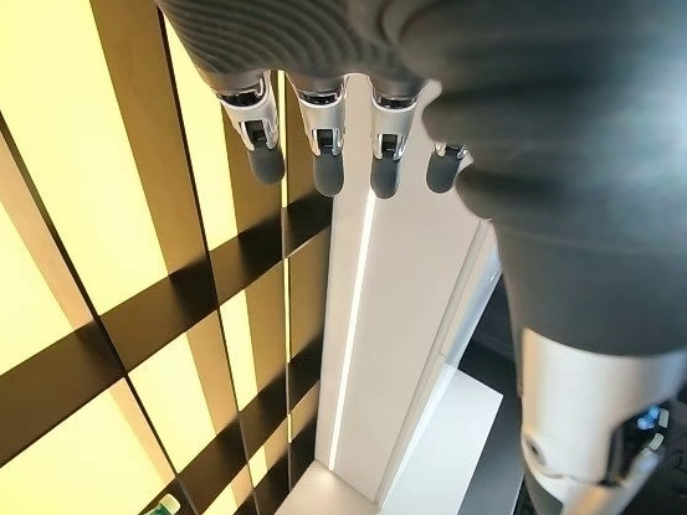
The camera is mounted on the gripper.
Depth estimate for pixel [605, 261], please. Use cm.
6.8 centimeters
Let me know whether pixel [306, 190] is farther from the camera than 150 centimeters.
No
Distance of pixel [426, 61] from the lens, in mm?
69 millimeters
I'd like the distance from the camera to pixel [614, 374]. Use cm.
8.1 centimeters
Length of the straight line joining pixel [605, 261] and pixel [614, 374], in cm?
2.9 centimeters
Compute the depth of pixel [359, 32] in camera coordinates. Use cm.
8.0 centimeters
